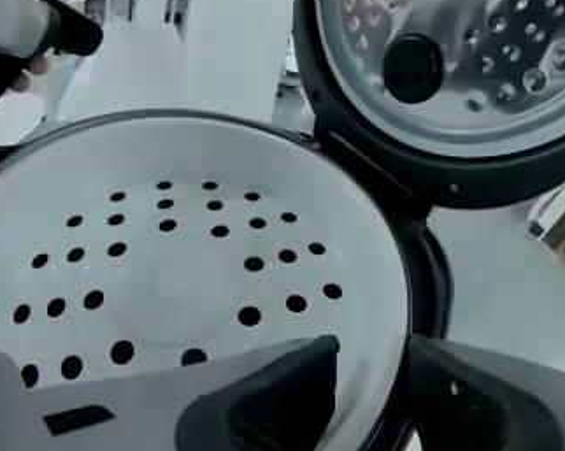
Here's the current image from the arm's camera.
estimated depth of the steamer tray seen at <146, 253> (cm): 17.0
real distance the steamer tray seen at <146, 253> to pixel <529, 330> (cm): 152.3
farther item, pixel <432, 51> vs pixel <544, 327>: pixel <544, 327>
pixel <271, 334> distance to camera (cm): 14.2
